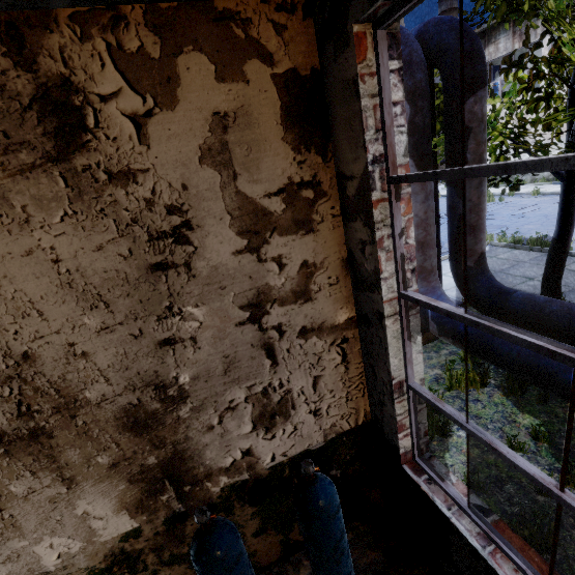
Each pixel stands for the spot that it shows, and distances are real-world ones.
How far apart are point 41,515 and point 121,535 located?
1.95 feet

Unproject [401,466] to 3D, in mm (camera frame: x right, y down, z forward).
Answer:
(1000, 1575, 2794)

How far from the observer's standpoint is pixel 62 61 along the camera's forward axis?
1.82 m

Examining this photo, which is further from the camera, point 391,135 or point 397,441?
point 397,441

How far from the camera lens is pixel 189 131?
2.08 meters

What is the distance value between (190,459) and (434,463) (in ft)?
6.72

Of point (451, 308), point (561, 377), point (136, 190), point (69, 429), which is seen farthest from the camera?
point (561, 377)

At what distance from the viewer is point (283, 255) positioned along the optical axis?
8.06 feet

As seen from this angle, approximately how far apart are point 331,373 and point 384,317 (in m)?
0.79

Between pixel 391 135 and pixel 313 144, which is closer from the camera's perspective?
pixel 391 135

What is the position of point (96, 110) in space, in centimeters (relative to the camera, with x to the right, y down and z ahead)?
(-104, -97, 191)

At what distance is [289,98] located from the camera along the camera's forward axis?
223cm

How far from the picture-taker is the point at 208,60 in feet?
6.67

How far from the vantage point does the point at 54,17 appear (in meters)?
1.77

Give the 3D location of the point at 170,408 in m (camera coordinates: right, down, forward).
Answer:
(-0.86, 0.90, 2.43)

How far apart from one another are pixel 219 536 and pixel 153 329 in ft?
4.62

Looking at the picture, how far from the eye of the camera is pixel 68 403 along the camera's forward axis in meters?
2.19

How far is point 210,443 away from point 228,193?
1923 mm

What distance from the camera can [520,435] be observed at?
4067mm

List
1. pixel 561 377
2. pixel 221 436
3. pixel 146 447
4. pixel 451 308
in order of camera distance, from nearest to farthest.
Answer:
pixel 451 308, pixel 146 447, pixel 221 436, pixel 561 377

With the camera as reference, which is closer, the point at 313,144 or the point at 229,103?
the point at 229,103

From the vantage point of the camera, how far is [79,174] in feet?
6.38

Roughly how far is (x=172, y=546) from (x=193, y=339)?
1.87 m
